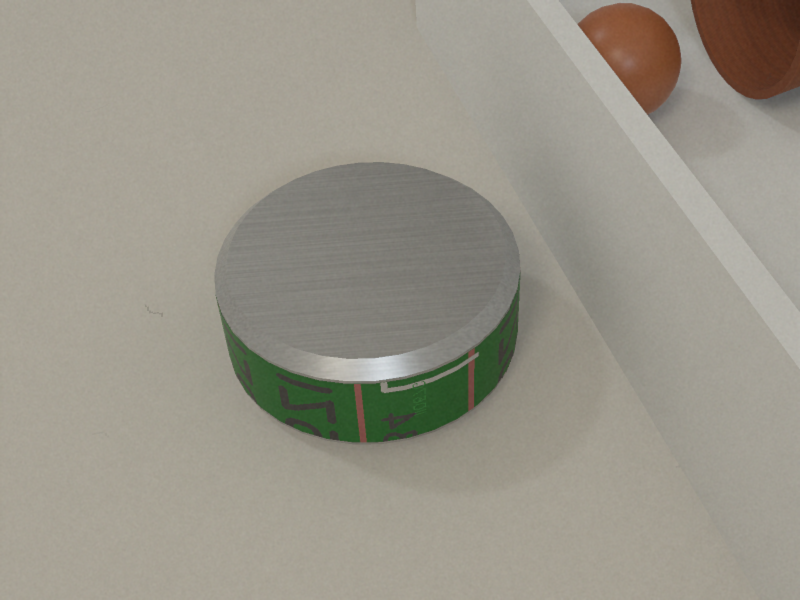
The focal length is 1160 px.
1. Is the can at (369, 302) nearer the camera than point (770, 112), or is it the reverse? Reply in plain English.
The can at (369, 302), it seems.
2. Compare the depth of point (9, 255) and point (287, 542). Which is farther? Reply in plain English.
Point (9, 255), by depth.
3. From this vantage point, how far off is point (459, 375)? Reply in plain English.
30.5 centimeters or so.
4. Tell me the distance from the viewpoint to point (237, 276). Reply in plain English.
I'd estimate 31.6 centimeters.
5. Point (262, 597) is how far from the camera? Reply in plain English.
It's roughly 28.8 centimeters from the lens.
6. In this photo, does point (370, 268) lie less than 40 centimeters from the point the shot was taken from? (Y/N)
Y.
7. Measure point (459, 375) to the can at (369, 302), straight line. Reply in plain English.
It's about 3.1 centimeters.
